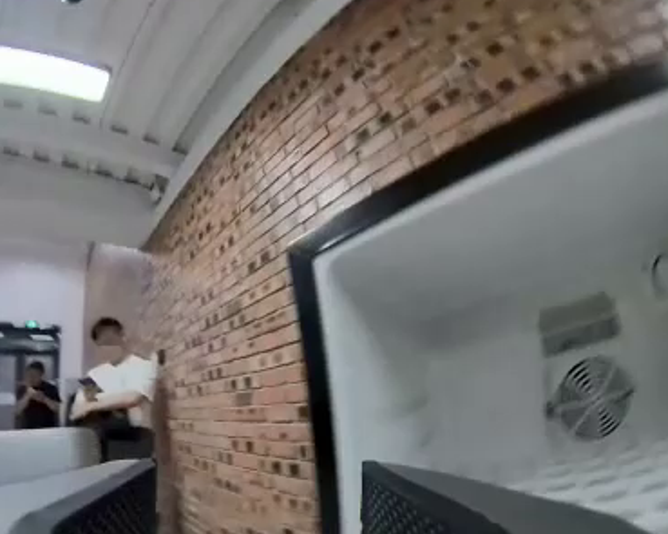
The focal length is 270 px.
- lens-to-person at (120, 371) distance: 1.099 metres.
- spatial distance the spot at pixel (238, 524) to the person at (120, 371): 1.007 metres.
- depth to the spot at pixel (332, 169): 0.883 metres.
